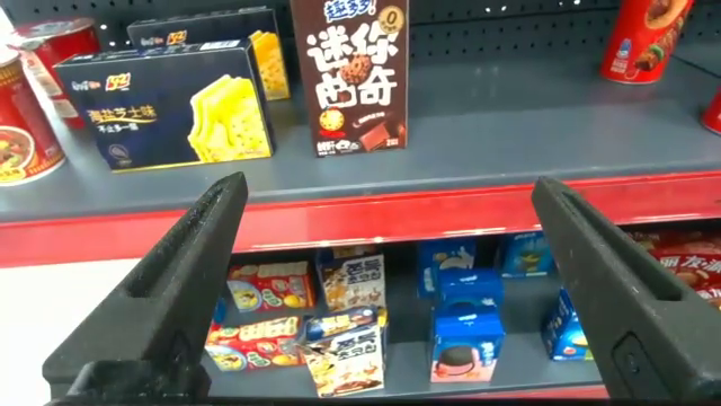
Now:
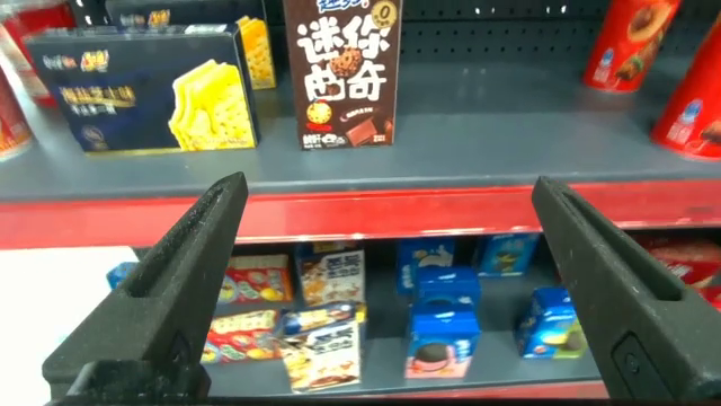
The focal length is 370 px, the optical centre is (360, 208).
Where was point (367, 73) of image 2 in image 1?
[377, 79]
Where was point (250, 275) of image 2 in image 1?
[273, 283]
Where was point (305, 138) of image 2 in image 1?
[320, 145]
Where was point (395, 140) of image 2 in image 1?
[409, 143]
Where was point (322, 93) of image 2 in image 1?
[334, 100]
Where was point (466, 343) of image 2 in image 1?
[491, 345]
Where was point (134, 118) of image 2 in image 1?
[156, 135]
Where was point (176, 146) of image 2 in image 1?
[196, 159]
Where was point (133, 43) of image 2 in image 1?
[152, 61]
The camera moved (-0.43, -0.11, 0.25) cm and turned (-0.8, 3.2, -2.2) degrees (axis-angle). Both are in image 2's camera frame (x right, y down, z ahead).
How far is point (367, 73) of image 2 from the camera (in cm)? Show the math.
Match in image 1: (377, 79)
Lens distortion: small
Without the rotation = (377, 79) rotated by (0.8, -3.2, 2.2) degrees = (361, 74)
Disparity in x = 361 - 367 = -6 px, too small to triangulate
Depth ≈ 29.7 cm
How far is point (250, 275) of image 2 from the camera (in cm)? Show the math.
Match in image 1: (273, 283)
Lens distortion: small
Without the rotation = (273, 283) rotated by (0.8, -3.2, 2.2) degrees = (248, 275)
Disparity in x = 248 - 250 = -2 px, too small to triangulate
Depth ≈ 62.6 cm
